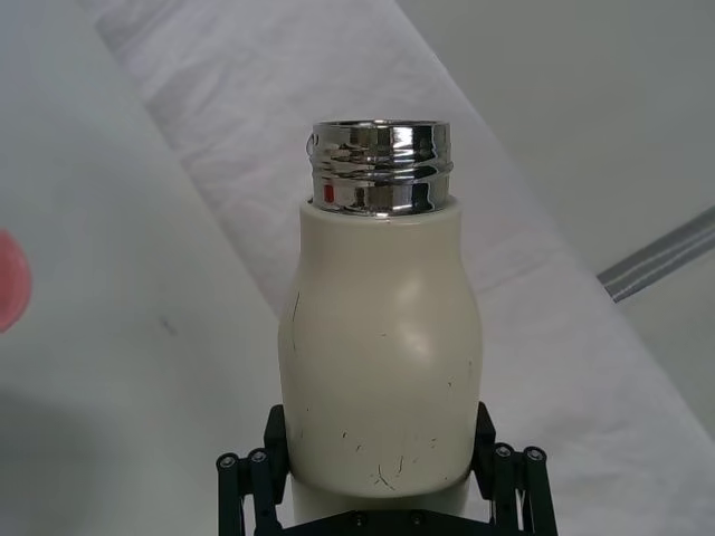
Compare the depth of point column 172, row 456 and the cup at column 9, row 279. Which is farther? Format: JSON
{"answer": "point column 172, row 456"}

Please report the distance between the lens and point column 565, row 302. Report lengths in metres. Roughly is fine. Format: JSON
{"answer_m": 0.48}

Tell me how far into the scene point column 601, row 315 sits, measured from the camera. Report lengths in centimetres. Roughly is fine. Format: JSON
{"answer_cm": 47}

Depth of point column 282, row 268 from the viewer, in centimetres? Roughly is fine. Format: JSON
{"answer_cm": 57}

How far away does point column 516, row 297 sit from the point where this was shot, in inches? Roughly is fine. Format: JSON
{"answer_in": 19}

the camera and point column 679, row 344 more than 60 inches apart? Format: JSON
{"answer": false}

